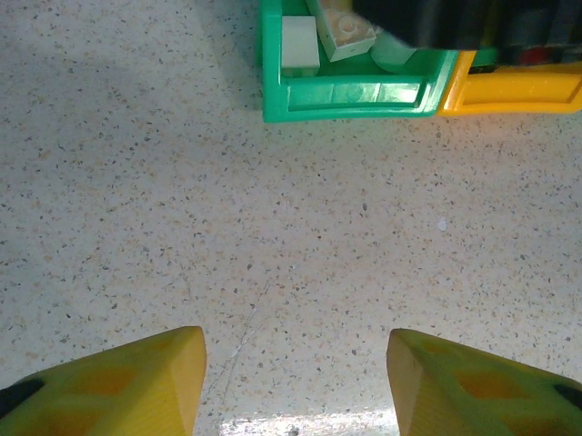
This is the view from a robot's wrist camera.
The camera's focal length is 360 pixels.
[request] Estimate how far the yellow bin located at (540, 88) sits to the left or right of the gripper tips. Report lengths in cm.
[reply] My estimate is 16.9 centimetres to the right.
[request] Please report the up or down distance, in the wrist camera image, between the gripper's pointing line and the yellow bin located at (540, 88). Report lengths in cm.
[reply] Roughly 4.2 centimetres up.
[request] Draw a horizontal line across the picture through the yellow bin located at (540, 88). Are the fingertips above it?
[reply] No.
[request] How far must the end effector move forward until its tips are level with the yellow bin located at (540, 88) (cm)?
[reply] About 19.3 centimetres along the axis.
